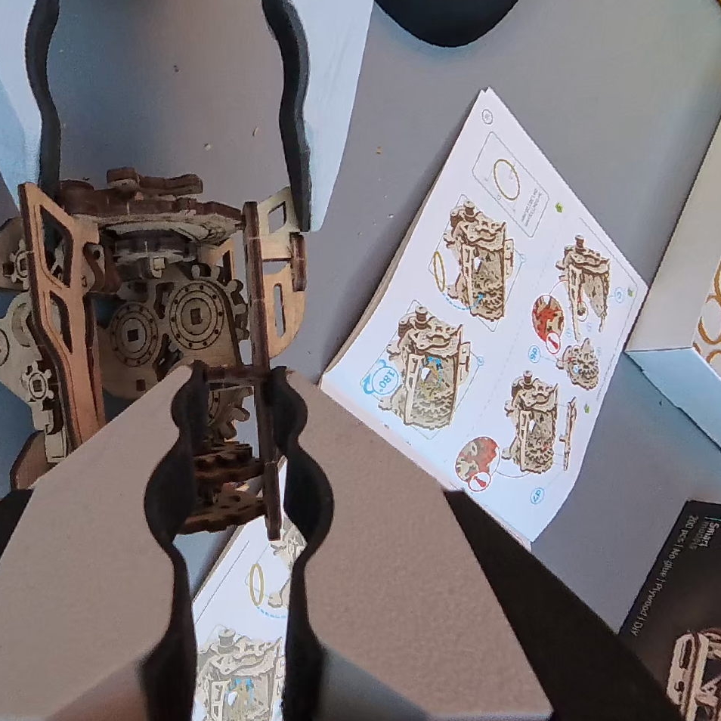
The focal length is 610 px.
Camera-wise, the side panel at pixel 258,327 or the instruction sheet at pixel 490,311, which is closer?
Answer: The side panel.
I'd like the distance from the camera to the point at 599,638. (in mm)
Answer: About 75 mm.
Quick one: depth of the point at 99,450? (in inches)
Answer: About 3.8 in.
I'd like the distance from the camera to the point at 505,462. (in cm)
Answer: About 28.6 cm.
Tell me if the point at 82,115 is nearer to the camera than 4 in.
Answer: No.
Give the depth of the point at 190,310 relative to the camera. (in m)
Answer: About 0.157 m.
